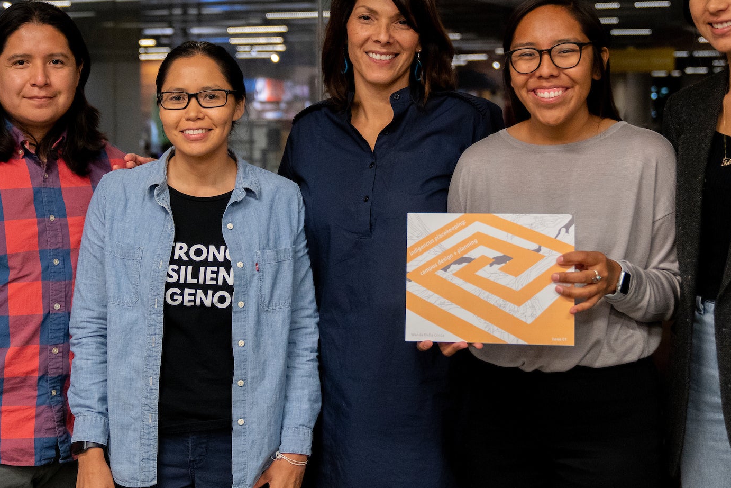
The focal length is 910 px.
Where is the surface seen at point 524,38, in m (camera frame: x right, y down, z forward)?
(0.35, -0.45, 1.97)

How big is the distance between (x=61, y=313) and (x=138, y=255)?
1.25 ft

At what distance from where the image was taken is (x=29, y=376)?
2223 millimetres

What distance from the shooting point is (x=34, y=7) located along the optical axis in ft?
7.28

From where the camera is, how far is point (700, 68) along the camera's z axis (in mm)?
2804

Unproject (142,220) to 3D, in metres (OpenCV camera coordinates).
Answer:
(-0.48, -0.05, 2.01)

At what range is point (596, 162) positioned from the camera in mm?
1930

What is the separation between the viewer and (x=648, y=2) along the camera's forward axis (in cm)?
286

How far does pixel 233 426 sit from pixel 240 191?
50cm

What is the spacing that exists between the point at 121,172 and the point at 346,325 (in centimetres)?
62

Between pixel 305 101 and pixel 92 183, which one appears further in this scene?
pixel 305 101

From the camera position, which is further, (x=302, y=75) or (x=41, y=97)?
(x=302, y=75)

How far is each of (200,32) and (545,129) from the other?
170 cm

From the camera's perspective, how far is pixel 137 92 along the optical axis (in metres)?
3.40

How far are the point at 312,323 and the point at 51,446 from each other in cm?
70

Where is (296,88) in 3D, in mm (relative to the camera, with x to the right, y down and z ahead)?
(-247, -559, 3257)

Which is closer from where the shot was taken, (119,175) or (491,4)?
(119,175)

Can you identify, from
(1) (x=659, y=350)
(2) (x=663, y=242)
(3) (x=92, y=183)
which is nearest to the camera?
(2) (x=663, y=242)

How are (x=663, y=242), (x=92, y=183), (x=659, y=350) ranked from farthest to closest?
(x=659, y=350) → (x=92, y=183) → (x=663, y=242)

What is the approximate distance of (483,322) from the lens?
1883 mm

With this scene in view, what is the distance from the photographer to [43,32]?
2191mm

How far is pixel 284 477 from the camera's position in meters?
2.06

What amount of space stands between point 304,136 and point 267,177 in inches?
8.4
